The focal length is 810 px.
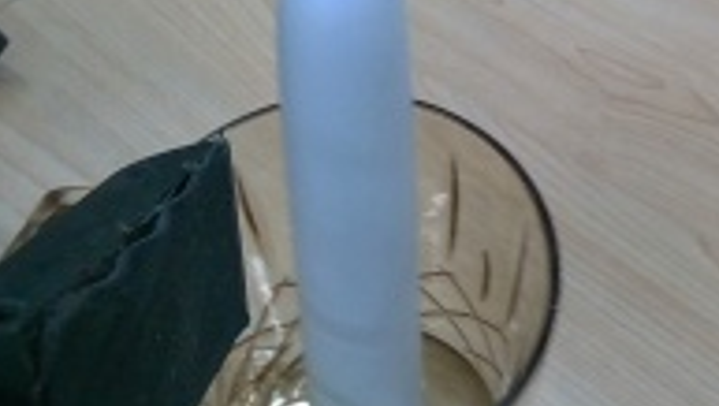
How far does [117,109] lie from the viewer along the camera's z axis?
0.999ft

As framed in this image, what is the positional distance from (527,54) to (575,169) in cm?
5.5

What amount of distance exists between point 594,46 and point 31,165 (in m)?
0.201

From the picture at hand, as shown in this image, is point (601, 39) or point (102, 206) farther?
point (601, 39)

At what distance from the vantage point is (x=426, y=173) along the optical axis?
174 mm

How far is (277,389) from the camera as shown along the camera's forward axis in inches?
8.63

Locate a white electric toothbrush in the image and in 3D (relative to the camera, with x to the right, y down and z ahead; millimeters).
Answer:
[344, 162], at (-2, -7, 142)

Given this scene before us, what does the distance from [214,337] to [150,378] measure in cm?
1.3

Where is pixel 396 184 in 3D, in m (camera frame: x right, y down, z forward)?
(0.007, -0.004, 0.148)

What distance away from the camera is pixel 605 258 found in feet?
0.819

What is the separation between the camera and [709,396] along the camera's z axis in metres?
0.223

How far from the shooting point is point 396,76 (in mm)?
139

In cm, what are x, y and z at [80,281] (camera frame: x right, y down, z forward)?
(-2.1, 0.6, 7.0)

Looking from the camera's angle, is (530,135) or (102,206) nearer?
(102,206)

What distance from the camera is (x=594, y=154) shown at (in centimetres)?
27.2

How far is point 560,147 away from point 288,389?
122mm

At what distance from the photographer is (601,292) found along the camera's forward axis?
0.244 m

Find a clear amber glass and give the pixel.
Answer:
(471, 381)
